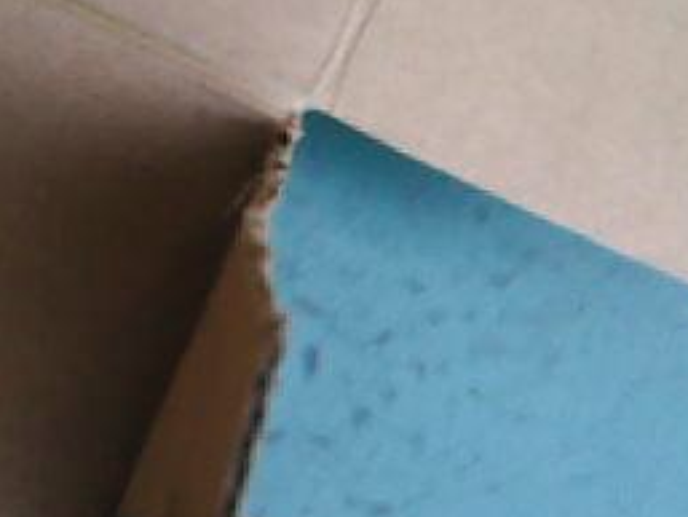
Need the closer of the surface at 673,504 and the surface at 617,79 to the camera.
[1] the surface at 617,79
[2] the surface at 673,504
[1] the surface at 617,79
Depth estimate for the surface at 346,183, please.
[1] 9.3 centimetres
[2] 44.1 centimetres
[3] 20.3 centimetres
[4] 95.9 centimetres
[3] 20.3 centimetres
Next, the distance between the surface at 384,448 and the surface at 346,183.
[1] 4.6 centimetres
[2] 6.5 centimetres
[3] 3.3 centimetres
[1] 4.6 centimetres
Quick sanity check: the surface at 611,456 more than 11 centimetres out from the camera?
[1] Yes
[2] No
[1] Yes
If I'm looking through this camera, how far away is the surface at 614,419?
[1] 16.6 centimetres
[2] 24.5 centimetres
[3] 11.3 centimetres
[4] 7.7 centimetres
[2] 24.5 centimetres
In this picture, how far from the camera is the surface at 469,218?
[1] 21.7 centimetres
[2] 33.8 centimetres
[1] 21.7 centimetres
